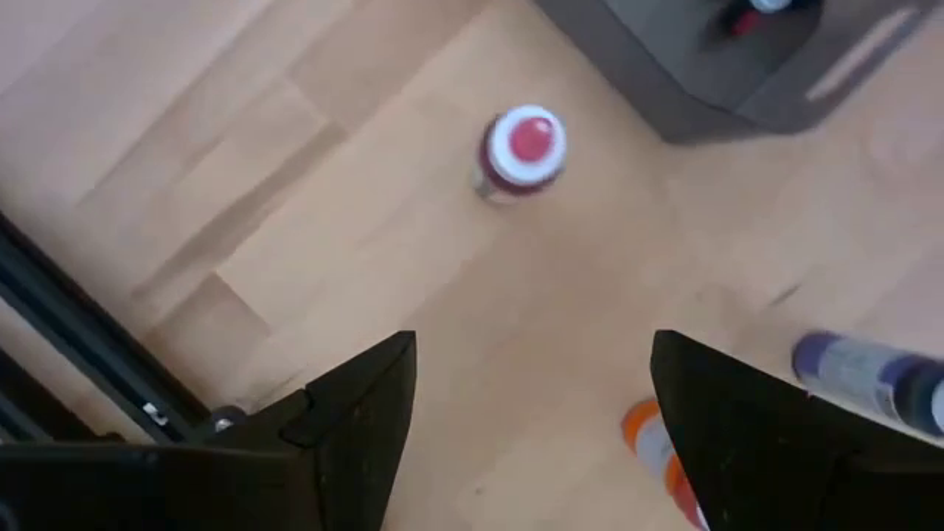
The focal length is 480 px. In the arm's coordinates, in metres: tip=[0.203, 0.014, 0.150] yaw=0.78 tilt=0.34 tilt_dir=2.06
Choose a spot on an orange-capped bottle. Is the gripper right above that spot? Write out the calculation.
Orange-capped bottle: at (648, 434)
Spot straight below the gripper: (466, 297)
Offset right in the image: about 0.096 m
Offset up in the image: about -0.074 m
Image right, in the arm's axes = (cos(yaw), sin(yaw)) = (cos(0.78), sin(0.78)) = (0.711, 0.703)
Image up, in the arm's axes = (-sin(yaw), cos(yaw)) = (-0.703, 0.711)
Move = offset right * image right + offset up * image up = 0.096 * (0.711, 0.703) + (-0.074) * (-0.703, 0.711) = (0.120, 0.015) m
New position = tip + move = (0.203, 0.014) + (0.120, 0.015) = (0.323, 0.029) m
Length of the move = sqrt(0.120^2 + 0.015^2) = 0.121 m
Lined up (within 0.02 m)? 0.121 >= 0.02, so no
